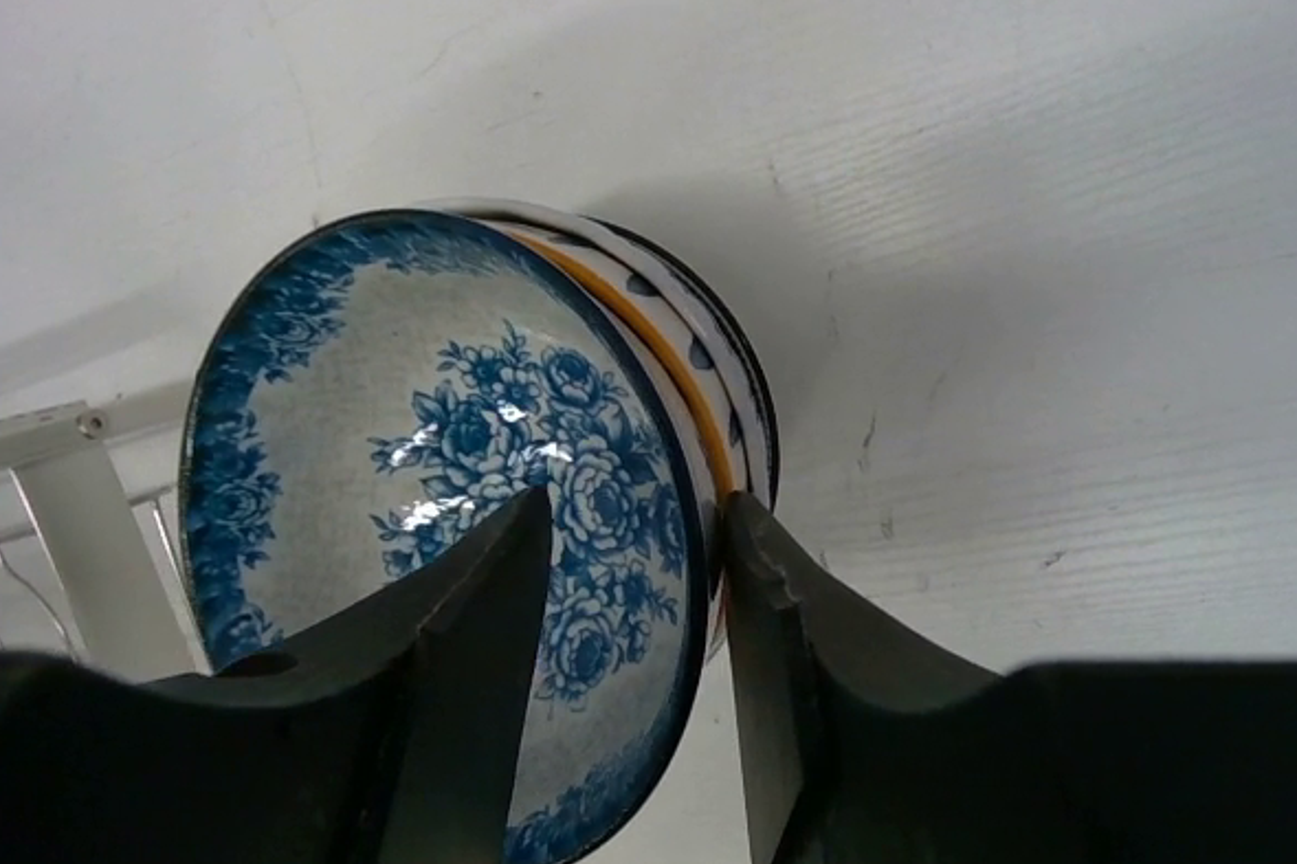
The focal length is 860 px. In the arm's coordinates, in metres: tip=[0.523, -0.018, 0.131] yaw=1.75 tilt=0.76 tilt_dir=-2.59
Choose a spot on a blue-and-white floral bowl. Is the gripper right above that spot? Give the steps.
Blue-and-white floral bowl: at (409, 372)
Where the gripper would land: (777, 407)
Offset right in the image ≈ -0.062 m
Offset up in the image ≈ 0.018 m
Image right, in the arm's axes = (cos(yaw), sin(yaw)) = (cos(1.75), sin(1.75)) = (-0.178, 0.984)
Image up, in the arm's axes = (-sin(yaw), cos(yaw)) = (-0.984, -0.178)
Move = offset right * image right + offset up * image up = -0.062 * (-0.178, 0.984) + 0.018 * (-0.984, -0.178) = (-0.007, -0.064) m
New position = tip + move = (0.523, -0.018) + (-0.007, -0.064) = (0.516, -0.082) m
Length of the move = sqrt((-0.007)^2 + (-0.064)^2) = 0.064 m
Lined up (within 0.02 m)? 0.064 >= 0.02, so no
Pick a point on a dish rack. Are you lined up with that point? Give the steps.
Dish rack: at (71, 548)
Where the gripper would land: (777, 407)
Offset right in the image ≈ -0.202 m
Offset up in the image ≈ -0.045 m
Image right, in the arm's axes = (cos(yaw), sin(yaw)) = (cos(1.75), sin(1.75)) = (-0.178, 0.984)
Image up, in the arm's axes = (-sin(yaw), cos(yaw)) = (-0.984, -0.178)
Move = offset right * image right + offset up * image up = -0.202 * (-0.178, 0.984) + (-0.045) * (-0.984, -0.178) = (0.080, -0.191) m
New position = tip + move = (0.523, -0.018) + (0.080, -0.191) = (0.603, -0.209) m
Length of the move = sqrt(0.080^2 + (-0.191)^2) = 0.207 m
Lined up (within 0.02 m)? 0.207 >= 0.02, so no
